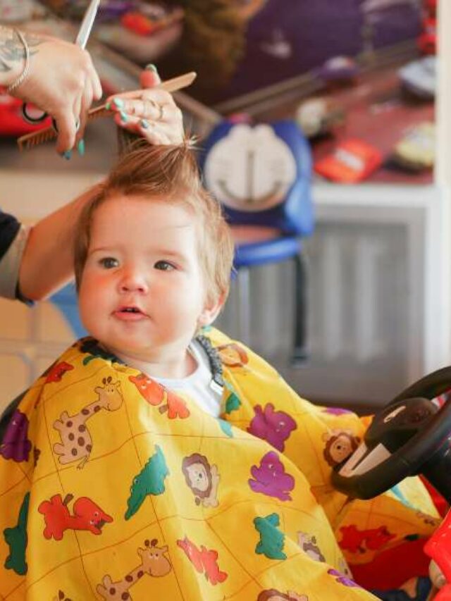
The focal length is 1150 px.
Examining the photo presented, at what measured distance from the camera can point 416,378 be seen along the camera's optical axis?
15.0 ft

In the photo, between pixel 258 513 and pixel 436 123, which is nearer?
pixel 258 513

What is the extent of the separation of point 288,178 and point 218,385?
230cm

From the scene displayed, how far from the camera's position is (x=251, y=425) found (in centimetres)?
198

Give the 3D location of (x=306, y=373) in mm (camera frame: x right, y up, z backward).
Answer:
(336, -300, -4738)

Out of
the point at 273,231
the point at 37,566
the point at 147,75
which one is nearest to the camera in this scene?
the point at 37,566

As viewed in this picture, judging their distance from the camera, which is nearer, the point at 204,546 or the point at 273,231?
the point at 204,546

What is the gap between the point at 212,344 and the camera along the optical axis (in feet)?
6.79

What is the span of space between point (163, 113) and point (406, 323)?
272cm

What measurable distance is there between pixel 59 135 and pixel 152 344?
1.22 ft

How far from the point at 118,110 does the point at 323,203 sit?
2.78 meters

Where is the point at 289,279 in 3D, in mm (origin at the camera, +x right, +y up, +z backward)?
(265, 87, -4723)

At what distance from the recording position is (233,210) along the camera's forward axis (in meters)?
4.26

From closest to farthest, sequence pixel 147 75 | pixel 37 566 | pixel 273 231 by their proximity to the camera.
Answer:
1. pixel 37 566
2. pixel 147 75
3. pixel 273 231

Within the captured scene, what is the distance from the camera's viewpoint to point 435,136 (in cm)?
438

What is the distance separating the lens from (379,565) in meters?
2.04

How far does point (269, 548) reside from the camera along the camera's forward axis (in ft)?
5.58

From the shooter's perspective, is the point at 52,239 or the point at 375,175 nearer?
the point at 52,239

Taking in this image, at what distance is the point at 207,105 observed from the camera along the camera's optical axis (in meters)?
4.64

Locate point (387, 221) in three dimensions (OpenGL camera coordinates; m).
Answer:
(0.64, 0.31, -4.52)

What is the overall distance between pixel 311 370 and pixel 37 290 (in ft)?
8.87

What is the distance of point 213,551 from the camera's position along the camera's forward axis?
171 cm

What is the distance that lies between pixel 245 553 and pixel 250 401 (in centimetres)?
35
